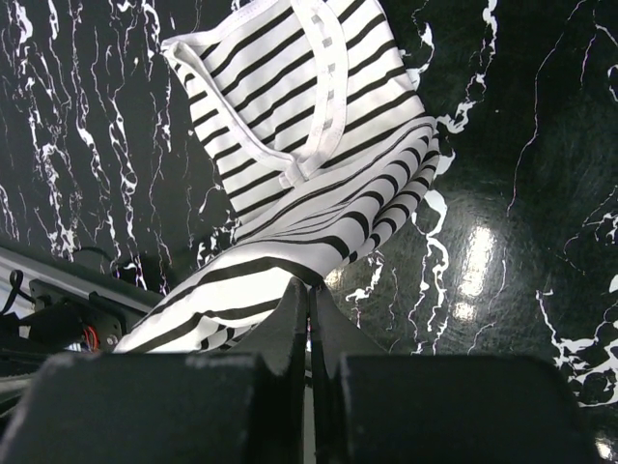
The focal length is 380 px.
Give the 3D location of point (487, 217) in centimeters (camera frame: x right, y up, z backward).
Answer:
(12.5, 1.4, -26.9)

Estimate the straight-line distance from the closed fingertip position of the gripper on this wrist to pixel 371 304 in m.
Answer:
0.194

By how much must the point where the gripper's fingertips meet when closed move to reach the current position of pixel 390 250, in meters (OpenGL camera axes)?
(0.065, 0.007, -0.160)

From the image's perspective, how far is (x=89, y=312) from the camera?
51.9 cm

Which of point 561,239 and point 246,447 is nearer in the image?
point 246,447

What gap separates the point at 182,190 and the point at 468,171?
0.897 feet

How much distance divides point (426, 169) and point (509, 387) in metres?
0.241

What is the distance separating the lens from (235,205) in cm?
36.1

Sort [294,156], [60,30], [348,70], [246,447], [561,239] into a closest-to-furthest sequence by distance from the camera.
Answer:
[246,447], [561,239], [348,70], [294,156], [60,30]

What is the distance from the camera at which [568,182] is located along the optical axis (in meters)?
0.241

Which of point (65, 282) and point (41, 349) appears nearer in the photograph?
point (41, 349)

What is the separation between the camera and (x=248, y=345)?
0.268 ft

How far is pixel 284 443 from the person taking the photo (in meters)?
0.061

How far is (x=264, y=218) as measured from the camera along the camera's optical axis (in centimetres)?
34.1

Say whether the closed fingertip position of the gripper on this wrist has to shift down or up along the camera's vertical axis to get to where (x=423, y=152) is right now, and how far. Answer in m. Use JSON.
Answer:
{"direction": "up", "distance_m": 0.074}

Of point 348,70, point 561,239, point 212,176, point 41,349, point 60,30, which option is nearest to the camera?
point 41,349

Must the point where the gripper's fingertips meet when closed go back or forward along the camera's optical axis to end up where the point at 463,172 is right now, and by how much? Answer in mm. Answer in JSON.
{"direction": "forward", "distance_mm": 118}

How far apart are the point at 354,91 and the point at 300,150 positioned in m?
0.063

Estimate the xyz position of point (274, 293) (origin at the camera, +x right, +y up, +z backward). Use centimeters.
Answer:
(-1.5, -2.3, -15.2)

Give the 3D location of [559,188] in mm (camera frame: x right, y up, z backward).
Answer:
(161, 31, -244)

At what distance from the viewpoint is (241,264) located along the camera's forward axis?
16.2 cm

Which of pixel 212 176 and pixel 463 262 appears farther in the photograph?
pixel 212 176

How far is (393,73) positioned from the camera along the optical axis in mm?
263

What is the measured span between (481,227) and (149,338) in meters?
0.229

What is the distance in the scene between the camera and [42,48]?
0.419 metres

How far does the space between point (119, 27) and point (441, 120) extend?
32.0cm

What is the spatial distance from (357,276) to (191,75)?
0.231m
